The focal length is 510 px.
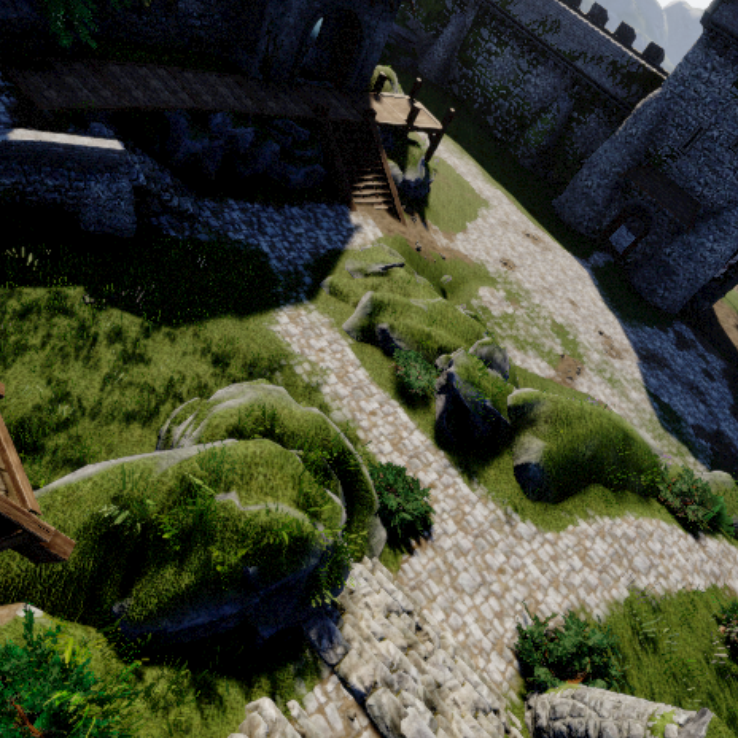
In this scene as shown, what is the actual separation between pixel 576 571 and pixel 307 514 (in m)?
9.45

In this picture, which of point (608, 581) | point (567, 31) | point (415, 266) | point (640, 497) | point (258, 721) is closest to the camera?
point (258, 721)

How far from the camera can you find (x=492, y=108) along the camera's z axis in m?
45.7

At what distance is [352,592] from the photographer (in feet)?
33.4

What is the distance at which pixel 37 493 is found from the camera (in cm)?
751

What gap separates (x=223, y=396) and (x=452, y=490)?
23.2 feet

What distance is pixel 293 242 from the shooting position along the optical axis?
1984 cm

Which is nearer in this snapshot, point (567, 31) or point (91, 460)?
point (91, 460)

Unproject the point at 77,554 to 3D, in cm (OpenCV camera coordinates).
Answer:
(-406, 257, 710)

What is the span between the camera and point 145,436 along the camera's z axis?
41.1 ft

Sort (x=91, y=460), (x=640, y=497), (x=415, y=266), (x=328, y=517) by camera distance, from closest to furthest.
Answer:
(x=328, y=517)
(x=91, y=460)
(x=640, y=497)
(x=415, y=266)

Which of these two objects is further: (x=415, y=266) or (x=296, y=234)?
(x=415, y=266)

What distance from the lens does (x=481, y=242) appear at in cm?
3075

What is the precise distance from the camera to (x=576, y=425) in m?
16.7

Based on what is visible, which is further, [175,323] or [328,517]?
[175,323]

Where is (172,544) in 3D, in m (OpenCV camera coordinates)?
(-2.89, 2.58, 7.51)

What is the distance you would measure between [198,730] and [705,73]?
41.4 m

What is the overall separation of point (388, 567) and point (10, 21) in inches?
762

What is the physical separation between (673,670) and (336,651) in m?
10.2

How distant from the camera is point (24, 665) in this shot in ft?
16.6

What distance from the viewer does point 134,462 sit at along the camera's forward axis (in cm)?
816

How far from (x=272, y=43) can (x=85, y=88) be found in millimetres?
8469

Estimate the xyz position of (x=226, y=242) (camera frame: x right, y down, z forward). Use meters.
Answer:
(-5.12, -4.56, 18.23)
